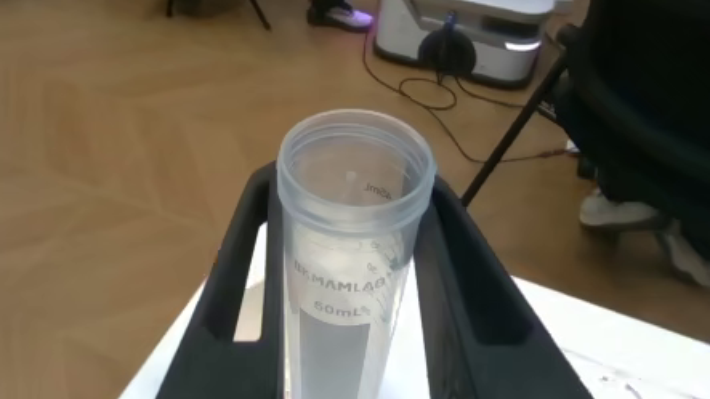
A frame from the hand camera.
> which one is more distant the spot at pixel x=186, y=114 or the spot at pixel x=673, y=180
spot at pixel x=186, y=114
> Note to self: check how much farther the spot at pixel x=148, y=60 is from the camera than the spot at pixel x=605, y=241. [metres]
0.42
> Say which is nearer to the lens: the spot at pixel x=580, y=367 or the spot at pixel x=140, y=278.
spot at pixel x=580, y=367
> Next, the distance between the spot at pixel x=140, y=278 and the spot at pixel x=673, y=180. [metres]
1.12
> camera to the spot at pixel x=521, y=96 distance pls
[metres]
1.87
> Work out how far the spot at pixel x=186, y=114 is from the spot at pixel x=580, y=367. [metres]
1.52
